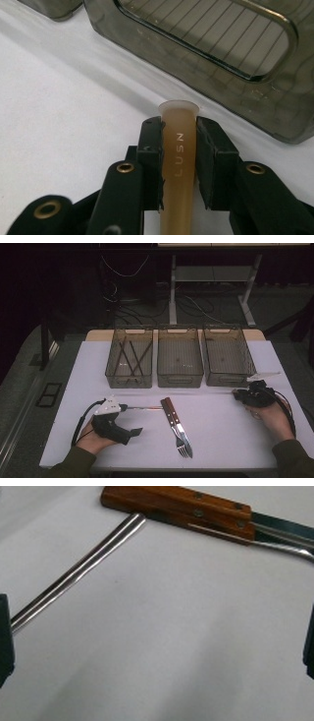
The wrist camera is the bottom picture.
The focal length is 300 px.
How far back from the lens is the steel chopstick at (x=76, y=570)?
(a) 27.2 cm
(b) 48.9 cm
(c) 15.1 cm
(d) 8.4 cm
(c)
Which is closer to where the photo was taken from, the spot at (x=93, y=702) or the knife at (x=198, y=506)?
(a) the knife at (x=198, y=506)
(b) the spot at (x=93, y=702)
(b)
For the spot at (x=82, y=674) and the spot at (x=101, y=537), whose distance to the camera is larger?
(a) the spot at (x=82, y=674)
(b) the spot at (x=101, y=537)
(b)
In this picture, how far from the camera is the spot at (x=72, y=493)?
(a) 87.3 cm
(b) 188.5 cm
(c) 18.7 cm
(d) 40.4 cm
(c)
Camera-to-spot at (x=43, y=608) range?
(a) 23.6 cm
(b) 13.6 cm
(b)
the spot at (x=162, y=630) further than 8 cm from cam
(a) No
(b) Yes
(b)
